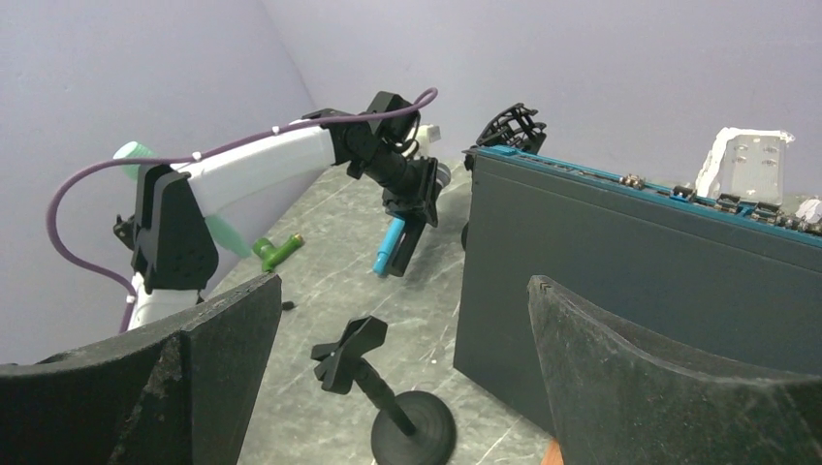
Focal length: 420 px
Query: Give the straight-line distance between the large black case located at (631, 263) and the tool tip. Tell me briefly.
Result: 27.1 centimetres.
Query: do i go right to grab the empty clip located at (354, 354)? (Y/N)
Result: N
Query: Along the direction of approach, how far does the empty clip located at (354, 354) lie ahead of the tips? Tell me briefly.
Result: Approximately 8.1 centimetres.
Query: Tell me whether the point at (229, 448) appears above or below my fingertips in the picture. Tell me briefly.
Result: In the picture, the point at (229, 448) is below the fingertips.
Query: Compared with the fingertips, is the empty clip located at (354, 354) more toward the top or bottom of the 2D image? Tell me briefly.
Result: The empty clip located at (354, 354) is nearer the bottom of the 2D image than the fingertips.
